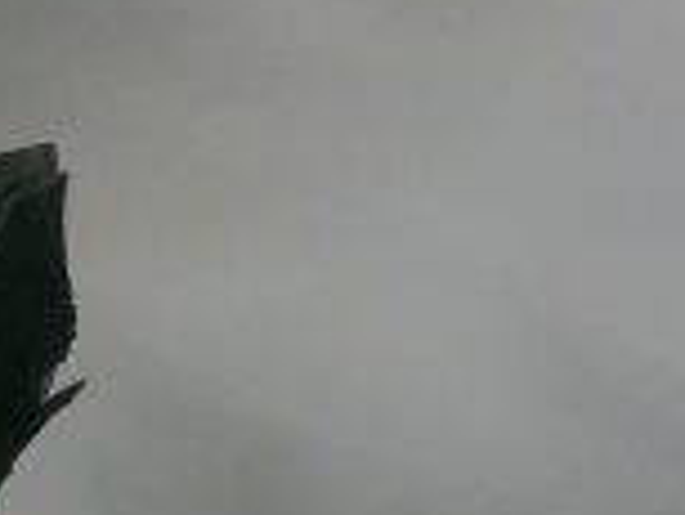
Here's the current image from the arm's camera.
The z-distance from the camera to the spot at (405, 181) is 0.21 m.
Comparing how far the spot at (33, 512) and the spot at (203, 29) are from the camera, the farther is the spot at (203, 29).
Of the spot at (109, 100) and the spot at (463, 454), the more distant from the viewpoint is the spot at (109, 100).
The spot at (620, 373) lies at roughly 0.17 m from the camera.
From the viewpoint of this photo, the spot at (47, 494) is 0.16 m away.
